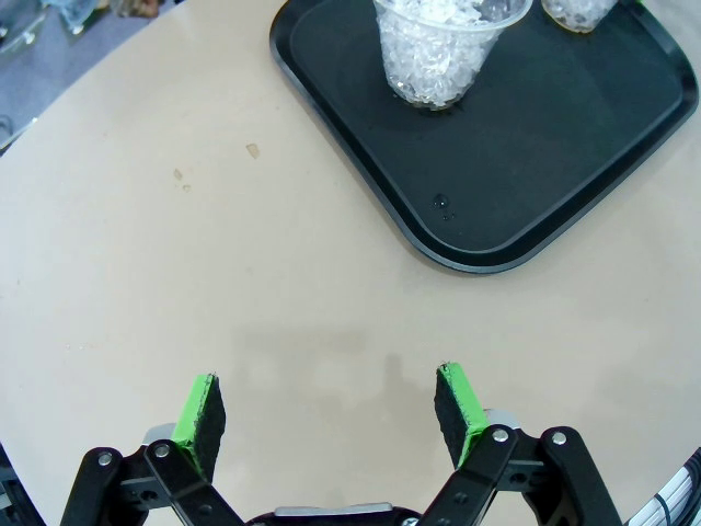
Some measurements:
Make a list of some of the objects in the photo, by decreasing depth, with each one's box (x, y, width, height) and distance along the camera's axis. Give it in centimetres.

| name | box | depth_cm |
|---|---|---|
| black plastic tray | [271, 0, 428, 273] | 24.5 |
| clear plastic cup | [375, 0, 157, 111] | 18.1 |

